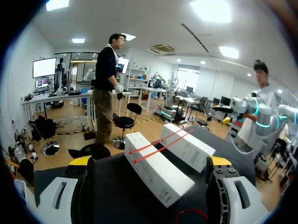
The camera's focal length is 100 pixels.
Depth estimate for the spot at pixel (231, 85), please. In feet, please.
Approx. 11.6 ft.

Please report the distance between the lens and the spot at pixel (99, 45). In feet, please.
Approx. 10.9 ft.

Tell me: the spot at pixel (197, 192) or the spot at pixel (142, 83), which is nearer the camera?
The spot at pixel (197, 192).

How much further from the lens than the spot at pixel (177, 52) is the spot at pixel (167, 67), in feet?
Approx. 6.1 ft.

What distance is the spot at pixel (142, 132) from the camera at, in feet?
Approx. 6.8 ft.

How far is the spot at pixel (197, 192) located from the spot at pixel (177, 52), in feet?
Approx. 15.4 ft.

